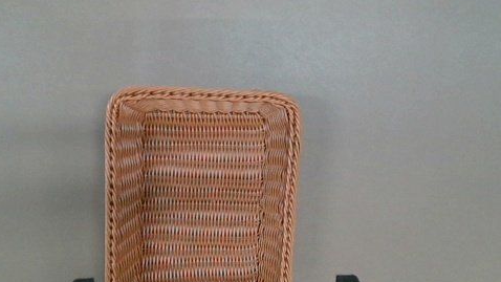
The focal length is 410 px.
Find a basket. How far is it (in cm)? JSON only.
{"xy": [202, 160], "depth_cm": 57.2}
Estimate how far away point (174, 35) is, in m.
0.549
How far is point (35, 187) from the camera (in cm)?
56.5
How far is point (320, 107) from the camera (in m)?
0.573
